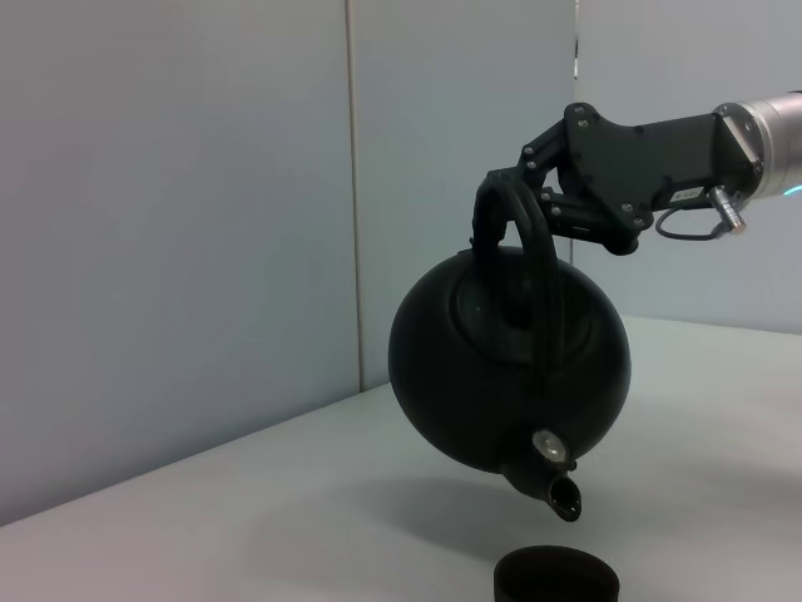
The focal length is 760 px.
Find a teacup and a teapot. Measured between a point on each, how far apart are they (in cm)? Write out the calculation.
Teacup: at (555, 578), depth ≈ 33.8 cm
Teapot: at (501, 376), depth ≈ 34.5 cm
Offset in the image plane ≈ 9.1 cm
Depth offset = 34.5 − 33.8 = 0.7 cm
Distance = √(offset in the image plane² + depth offset²) = √(9.1² + 0.7²) = 9.1 cm
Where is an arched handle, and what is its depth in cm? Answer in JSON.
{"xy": [536, 256], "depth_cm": 33.1}
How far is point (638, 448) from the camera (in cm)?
51.9
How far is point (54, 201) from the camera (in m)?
0.45
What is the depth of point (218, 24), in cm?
51.5
